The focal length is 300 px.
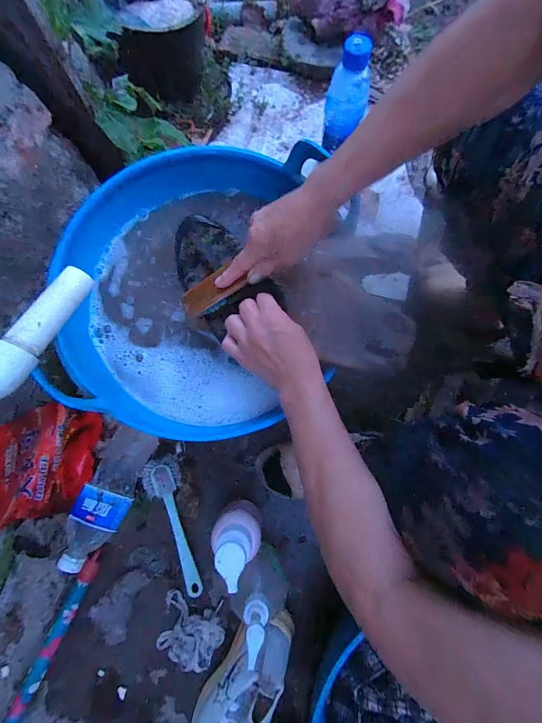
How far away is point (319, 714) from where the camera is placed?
0.407 m

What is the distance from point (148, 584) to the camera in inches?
18.72

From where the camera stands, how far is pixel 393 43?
2.021 feet

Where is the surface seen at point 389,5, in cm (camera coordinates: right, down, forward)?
(24.2, -73.0, 61.6)

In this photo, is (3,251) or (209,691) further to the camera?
(209,691)

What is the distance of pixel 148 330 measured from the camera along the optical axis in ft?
1.424

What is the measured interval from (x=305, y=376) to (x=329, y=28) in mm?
843

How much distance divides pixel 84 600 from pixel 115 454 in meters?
0.220

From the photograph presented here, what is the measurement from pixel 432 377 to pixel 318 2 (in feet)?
2.712

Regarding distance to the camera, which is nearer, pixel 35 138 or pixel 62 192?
pixel 35 138

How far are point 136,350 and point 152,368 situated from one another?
0.037 m

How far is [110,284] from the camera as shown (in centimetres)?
45.1

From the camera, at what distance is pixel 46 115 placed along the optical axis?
365 millimetres

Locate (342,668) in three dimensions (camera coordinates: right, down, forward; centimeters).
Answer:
(10.0, 43.2, 42.3)

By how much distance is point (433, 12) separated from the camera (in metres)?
0.856

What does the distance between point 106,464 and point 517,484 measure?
1.666 feet

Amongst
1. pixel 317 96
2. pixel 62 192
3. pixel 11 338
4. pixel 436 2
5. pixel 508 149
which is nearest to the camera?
pixel 11 338

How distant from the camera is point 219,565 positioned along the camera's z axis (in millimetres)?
338

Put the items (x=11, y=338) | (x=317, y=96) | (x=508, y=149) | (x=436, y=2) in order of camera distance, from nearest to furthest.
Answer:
(x=11, y=338)
(x=508, y=149)
(x=317, y=96)
(x=436, y=2)

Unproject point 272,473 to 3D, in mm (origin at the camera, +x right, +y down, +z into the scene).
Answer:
(2, 187, 503)

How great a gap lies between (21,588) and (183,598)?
25.8cm

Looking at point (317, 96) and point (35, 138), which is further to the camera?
point (317, 96)

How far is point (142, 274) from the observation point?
453 millimetres
